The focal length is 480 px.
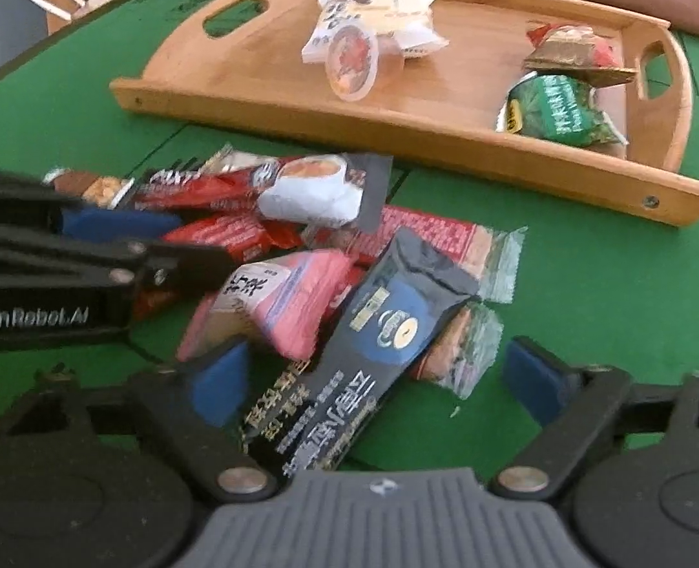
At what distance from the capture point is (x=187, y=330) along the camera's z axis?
0.184m

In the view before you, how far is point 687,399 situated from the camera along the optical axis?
0.235 ft

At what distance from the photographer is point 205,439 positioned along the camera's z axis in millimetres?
71

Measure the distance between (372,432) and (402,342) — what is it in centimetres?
3.2

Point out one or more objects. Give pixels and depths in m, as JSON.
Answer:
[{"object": "black coffee sachet", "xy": [372, 351], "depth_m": 0.152}]

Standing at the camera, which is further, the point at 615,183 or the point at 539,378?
the point at 615,183

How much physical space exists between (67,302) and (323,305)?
0.082m

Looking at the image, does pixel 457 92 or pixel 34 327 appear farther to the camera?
pixel 457 92

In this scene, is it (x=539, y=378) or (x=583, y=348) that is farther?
(x=583, y=348)

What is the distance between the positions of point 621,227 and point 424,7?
0.713 ft

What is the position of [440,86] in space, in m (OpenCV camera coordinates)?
(0.056, -0.121, 0.277)

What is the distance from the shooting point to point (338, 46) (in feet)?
0.856

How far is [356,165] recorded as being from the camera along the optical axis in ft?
0.651

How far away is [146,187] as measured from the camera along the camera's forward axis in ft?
0.765

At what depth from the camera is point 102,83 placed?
1.225ft

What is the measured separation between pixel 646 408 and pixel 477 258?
0.115m

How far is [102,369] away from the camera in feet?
0.591

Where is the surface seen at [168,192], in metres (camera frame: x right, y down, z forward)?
(-0.088, -0.042, 0.220)
